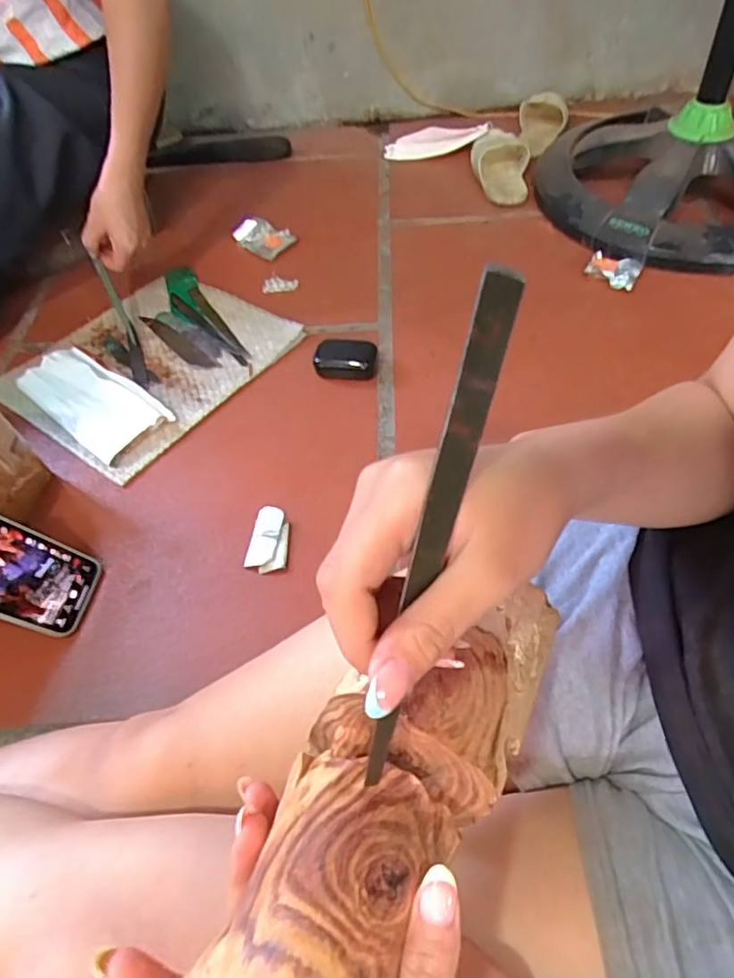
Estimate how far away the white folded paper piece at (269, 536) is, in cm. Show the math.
Opposite edges: (281, 508), (262, 574)
Actual size: about 6.8 cm
Apparent size = sqrt((281 - 262)^2 + (574 - 508)^2) = 69 px
Focal length: about 570 px
Distance from the camera = focal length * actual size / apparent size = 570 * 6.8 / 69 = 56.2 cm
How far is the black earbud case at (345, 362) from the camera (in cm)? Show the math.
Opposite edges: (313, 357), (378, 361)
Actual size: about 8.3 cm
Apparent size = sqrt((378 - 313)^2 + (361 - 357)^2) = 65 px
Distance from the camera = focal length * actual size / apparent size = 570 * 8.3 / 65 = 72.8 cm
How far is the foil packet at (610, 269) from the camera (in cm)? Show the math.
Opposite edges: (591, 257), (636, 281)
Actual size: about 7.3 cm
Apparent size = sqrt((636 - 591)^2 + (281 - 257)^2) = 51 px
Distance from the camera = focal length * actual size / apparent size = 570 * 7.3 / 51 = 81.6 cm
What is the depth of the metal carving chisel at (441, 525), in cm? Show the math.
Opposite edges: (506, 269), (372, 784)
Actual size: about 18.8 cm
Apparent size = sqrt((506 - 372)^2 + (784 - 269)^2) = 532 px
Distance from the camera = focal length * actual size / apparent size = 570 * 18.8 / 532 = 20.1 cm
